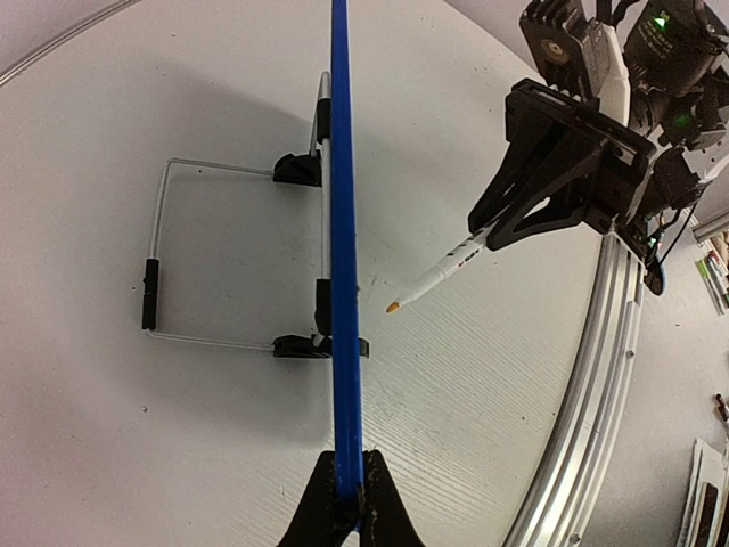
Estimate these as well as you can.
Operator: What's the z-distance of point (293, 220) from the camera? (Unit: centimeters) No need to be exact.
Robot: 34 centimeters.
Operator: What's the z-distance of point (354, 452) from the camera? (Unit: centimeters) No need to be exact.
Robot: 7 centimeters.
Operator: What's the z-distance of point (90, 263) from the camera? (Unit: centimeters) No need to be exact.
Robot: 26 centimeters.
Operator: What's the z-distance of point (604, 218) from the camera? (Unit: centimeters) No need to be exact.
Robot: 21 centimeters.
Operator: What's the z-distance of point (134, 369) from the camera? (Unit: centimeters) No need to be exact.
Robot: 25 centimeters.
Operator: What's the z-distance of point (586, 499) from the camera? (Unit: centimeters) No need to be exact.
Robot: 32 centimeters.
